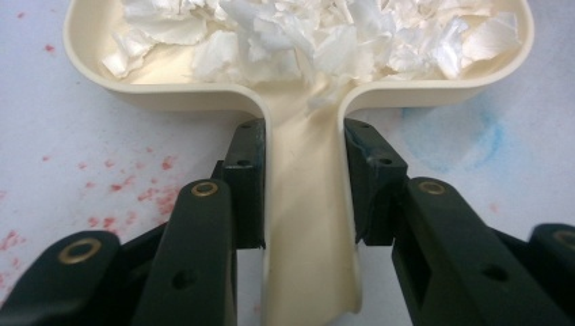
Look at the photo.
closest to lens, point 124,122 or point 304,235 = point 304,235
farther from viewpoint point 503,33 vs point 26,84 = point 26,84
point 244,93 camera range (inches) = 3.7
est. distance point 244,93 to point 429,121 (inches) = 3.5
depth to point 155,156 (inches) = 5.2
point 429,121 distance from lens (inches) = 5.3
